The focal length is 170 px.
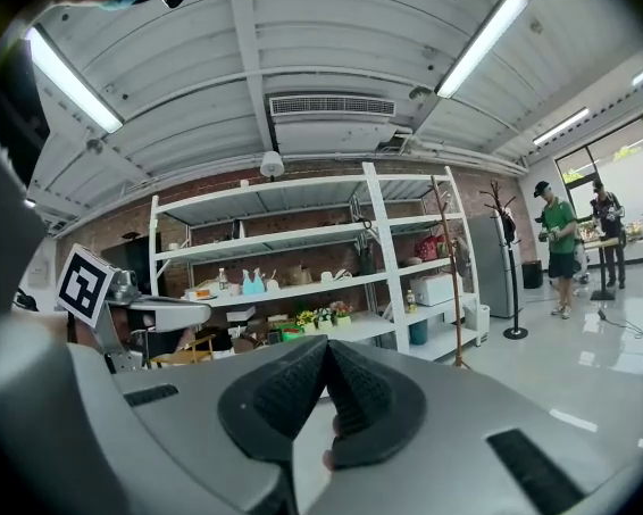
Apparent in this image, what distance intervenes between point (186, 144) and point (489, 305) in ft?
15.032

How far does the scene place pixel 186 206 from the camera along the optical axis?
1.264 metres

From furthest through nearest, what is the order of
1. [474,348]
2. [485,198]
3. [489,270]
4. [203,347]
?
1. [485,198]
2. [489,270]
3. [474,348]
4. [203,347]

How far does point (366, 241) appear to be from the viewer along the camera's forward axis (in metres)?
1.904

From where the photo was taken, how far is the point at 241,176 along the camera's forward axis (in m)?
1.950

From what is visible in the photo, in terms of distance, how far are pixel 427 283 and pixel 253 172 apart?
7.600ft

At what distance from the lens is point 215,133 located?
1.622m

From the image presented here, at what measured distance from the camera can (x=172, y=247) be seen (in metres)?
1.309

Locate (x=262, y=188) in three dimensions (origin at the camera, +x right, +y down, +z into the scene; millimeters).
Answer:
(-465, -544, 1276)

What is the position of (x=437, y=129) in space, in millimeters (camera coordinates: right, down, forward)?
(1721, -1944, 1903)

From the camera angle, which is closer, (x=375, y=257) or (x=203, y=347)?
(x=203, y=347)

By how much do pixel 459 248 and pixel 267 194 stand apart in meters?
1.612

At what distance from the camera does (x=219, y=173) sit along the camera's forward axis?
1918mm

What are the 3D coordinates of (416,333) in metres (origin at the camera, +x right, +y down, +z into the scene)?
(0.948, 0.773, 1.508)

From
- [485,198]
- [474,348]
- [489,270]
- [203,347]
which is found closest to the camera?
[203,347]

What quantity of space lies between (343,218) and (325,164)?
2.547ft

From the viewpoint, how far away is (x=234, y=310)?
5.054ft

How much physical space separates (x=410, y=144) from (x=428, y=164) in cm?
64.3

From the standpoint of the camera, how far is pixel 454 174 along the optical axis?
230.4 centimetres

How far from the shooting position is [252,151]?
2.094 metres

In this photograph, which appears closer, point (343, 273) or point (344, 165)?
point (343, 273)

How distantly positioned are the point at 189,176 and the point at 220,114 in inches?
35.46

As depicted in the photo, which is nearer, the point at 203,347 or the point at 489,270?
the point at 203,347
